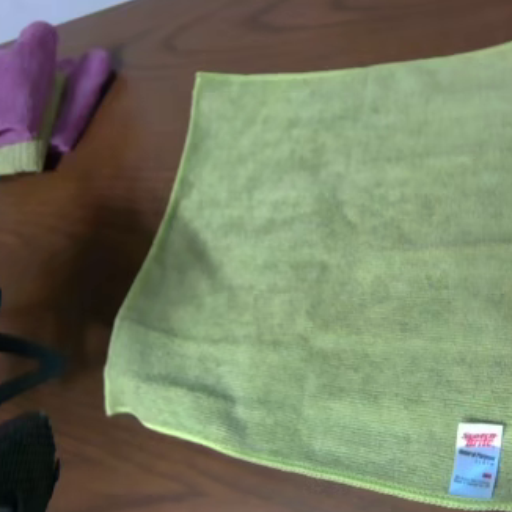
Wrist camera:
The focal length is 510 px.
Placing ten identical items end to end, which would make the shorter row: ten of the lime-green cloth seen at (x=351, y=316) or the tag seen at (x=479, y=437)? The tag.
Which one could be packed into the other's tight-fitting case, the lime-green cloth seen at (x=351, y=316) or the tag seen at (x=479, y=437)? The tag.
